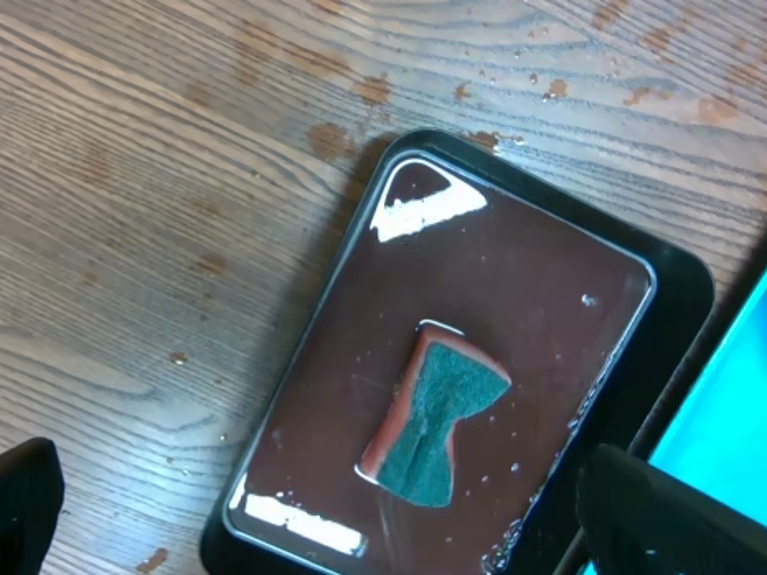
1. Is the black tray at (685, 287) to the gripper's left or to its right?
Right, judging by the image.
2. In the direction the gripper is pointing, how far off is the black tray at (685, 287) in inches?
It's 7.3 inches.
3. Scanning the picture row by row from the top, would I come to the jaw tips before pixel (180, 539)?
Yes.
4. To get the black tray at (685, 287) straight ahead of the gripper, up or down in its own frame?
Shift down.
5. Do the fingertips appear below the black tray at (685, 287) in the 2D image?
Yes.
